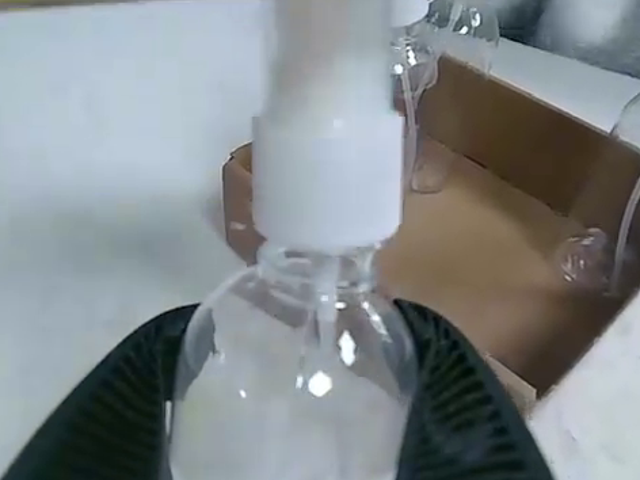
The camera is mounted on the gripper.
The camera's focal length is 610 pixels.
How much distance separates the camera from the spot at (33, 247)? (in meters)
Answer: 0.306 meters
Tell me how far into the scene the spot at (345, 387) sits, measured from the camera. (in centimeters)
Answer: 11.2 centimeters
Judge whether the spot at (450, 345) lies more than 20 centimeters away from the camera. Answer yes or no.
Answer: no
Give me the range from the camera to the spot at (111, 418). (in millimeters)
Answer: 95 millimeters
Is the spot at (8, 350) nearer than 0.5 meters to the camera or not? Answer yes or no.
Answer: yes
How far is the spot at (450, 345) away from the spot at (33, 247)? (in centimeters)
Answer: 25.6 centimeters
